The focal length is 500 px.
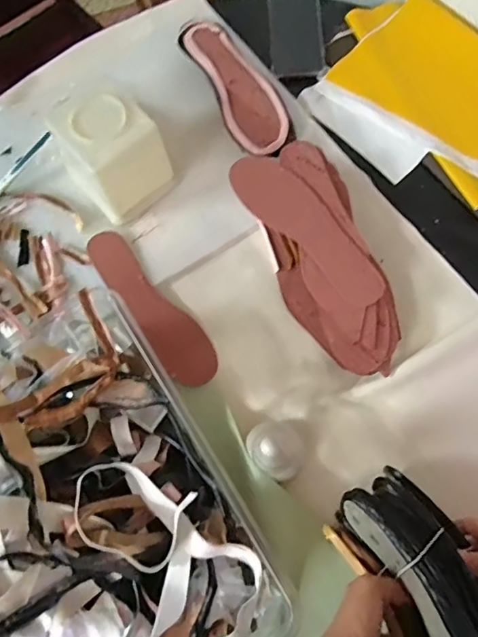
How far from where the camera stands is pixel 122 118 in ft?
1.917

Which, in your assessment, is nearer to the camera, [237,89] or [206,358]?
[206,358]

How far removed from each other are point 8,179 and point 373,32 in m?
0.562

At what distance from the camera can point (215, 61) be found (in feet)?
2.306

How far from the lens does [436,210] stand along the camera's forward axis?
0.643 meters

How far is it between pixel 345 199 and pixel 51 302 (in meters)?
0.386

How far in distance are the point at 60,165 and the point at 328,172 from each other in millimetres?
376

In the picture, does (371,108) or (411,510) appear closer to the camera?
(411,510)

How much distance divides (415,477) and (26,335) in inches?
19.12

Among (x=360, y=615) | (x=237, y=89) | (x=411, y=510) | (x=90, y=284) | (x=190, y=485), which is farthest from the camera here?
(x=237, y=89)

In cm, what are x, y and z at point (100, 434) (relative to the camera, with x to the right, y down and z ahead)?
(-14.8, 12.4, 53.1)

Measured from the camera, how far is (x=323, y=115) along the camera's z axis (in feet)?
2.312

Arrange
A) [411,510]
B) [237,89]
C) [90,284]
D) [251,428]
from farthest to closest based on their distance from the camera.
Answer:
[237,89] > [90,284] > [251,428] > [411,510]

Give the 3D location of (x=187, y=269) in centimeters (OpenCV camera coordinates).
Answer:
(-6.7, -6.2, 63.7)

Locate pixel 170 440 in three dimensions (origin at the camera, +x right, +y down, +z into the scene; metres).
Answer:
(-0.073, 0.131, 0.533)

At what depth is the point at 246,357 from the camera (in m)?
0.594

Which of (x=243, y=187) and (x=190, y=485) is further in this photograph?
(x=243, y=187)

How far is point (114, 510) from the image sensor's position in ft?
1.594

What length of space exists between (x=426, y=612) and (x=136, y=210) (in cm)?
54.0

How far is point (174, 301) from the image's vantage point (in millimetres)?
624

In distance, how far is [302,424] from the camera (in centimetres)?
55.6

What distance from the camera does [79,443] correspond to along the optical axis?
0.502m

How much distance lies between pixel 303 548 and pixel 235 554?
0.269 feet
